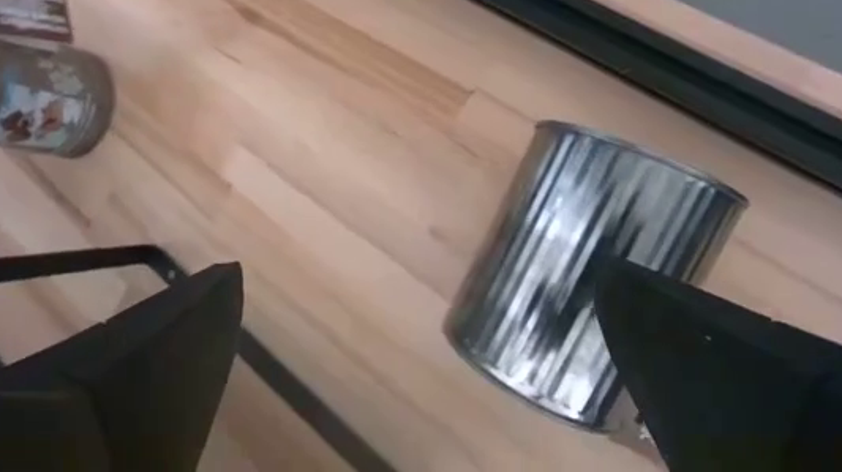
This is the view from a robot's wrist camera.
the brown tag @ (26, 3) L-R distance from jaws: Left by 209 mm
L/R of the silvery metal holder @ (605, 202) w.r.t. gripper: Right
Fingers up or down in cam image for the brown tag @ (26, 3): Up
